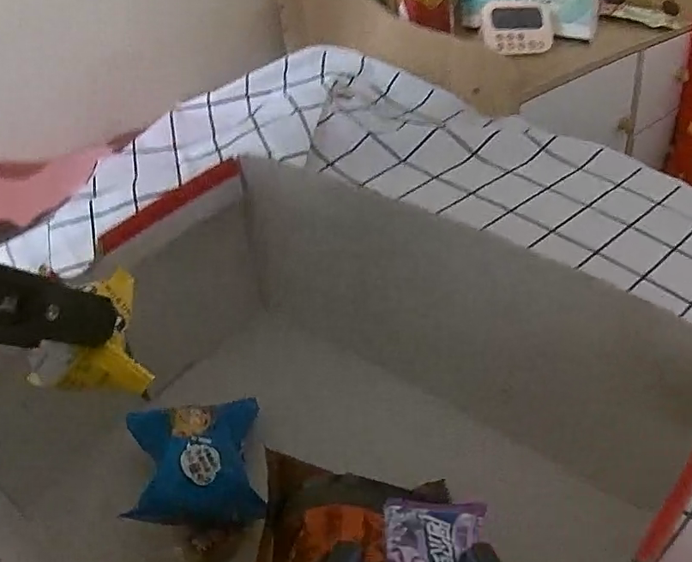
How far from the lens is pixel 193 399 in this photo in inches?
13.65

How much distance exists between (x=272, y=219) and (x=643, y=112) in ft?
2.161

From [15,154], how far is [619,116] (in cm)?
70.7

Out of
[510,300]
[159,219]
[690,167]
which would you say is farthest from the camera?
[690,167]

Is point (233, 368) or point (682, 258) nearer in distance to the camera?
point (233, 368)

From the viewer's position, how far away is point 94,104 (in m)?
0.644

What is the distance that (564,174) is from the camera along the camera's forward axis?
495 mm

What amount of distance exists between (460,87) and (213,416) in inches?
17.08

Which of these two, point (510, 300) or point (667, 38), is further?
point (667, 38)

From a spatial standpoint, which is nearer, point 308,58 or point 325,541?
point 325,541

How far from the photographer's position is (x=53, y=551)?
0.278 metres

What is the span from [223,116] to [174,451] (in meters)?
0.391

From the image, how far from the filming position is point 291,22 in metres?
0.731

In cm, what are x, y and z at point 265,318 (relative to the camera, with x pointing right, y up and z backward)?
(-4.9, -2.2, -39.0)

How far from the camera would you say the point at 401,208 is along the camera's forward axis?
0.928 ft

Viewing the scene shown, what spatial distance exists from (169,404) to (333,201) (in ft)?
0.475

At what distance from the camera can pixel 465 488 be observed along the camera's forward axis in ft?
0.916

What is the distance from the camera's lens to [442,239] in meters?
0.274

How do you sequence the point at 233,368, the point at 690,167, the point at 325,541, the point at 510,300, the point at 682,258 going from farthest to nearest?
the point at 690,167
the point at 682,258
the point at 233,368
the point at 510,300
the point at 325,541

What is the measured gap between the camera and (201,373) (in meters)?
0.362

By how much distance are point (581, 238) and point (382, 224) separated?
19.5 cm

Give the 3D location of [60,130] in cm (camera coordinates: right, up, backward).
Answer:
(-30.6, 17.2, -62.7)

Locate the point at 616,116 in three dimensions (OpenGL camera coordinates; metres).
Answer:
(0.333, 0.222, -0.747)
